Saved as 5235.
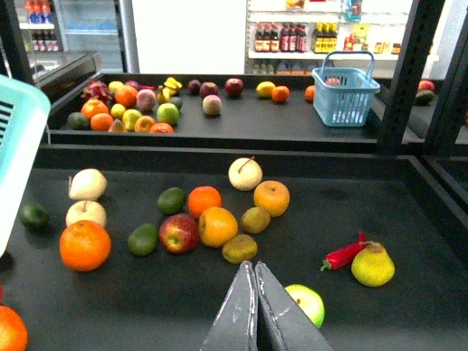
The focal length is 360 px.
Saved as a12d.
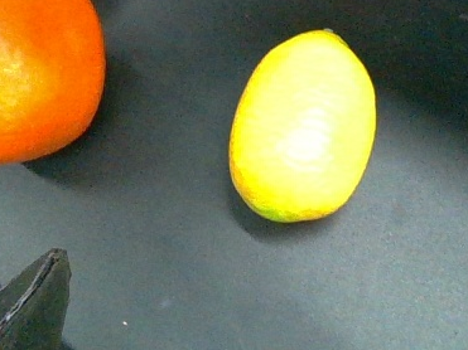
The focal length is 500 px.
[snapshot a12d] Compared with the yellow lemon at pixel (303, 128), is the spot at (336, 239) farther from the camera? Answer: Yes
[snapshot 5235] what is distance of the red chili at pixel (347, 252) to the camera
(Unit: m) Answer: 0.719 metres
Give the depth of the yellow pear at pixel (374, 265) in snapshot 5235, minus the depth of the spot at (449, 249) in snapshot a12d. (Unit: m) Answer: 0.440 metres
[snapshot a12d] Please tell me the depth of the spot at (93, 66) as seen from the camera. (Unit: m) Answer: 0.207 metres
